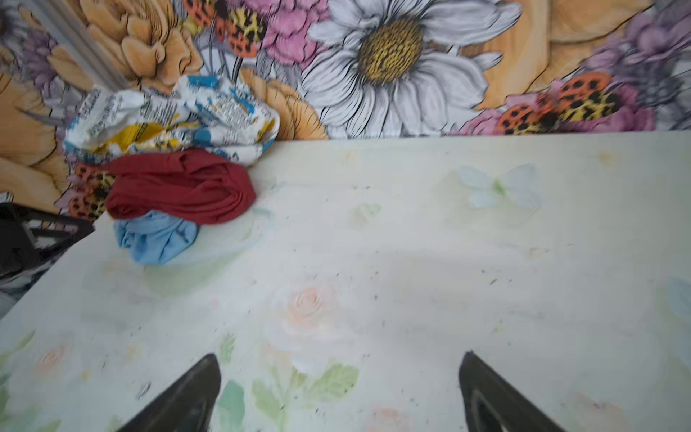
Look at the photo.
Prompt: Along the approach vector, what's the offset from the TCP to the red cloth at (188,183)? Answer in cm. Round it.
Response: 33 cm

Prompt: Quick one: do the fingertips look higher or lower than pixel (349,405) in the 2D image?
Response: Higher

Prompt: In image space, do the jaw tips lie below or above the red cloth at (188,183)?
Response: Below

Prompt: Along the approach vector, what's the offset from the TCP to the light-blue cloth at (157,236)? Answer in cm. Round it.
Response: 30 cm

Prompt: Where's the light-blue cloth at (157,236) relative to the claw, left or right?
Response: Left

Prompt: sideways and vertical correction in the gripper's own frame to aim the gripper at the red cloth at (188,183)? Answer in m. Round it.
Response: Left 0.24 m, then down 0.03 m

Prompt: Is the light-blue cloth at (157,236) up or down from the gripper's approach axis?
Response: Down

